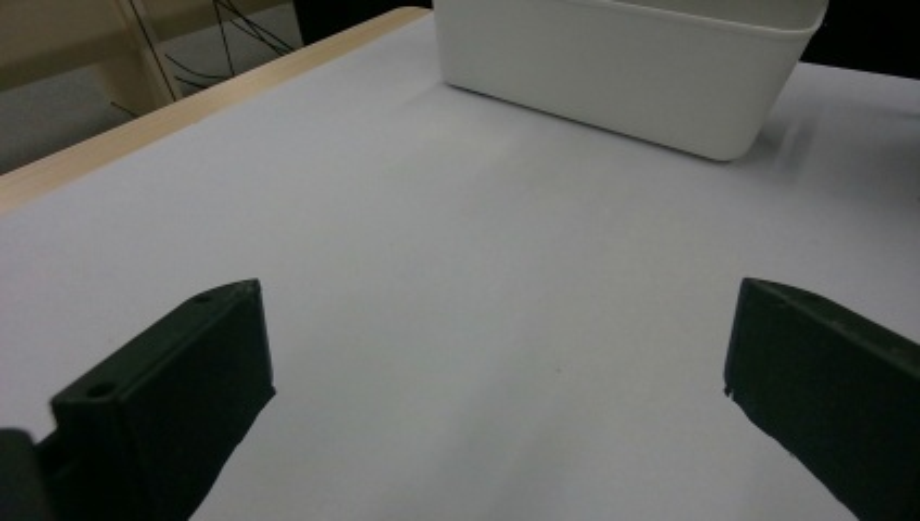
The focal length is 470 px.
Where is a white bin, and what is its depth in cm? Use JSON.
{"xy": [630, 66], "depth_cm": 32.9}
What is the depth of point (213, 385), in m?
0.070
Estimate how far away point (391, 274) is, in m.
0.269
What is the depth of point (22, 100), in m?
1.846
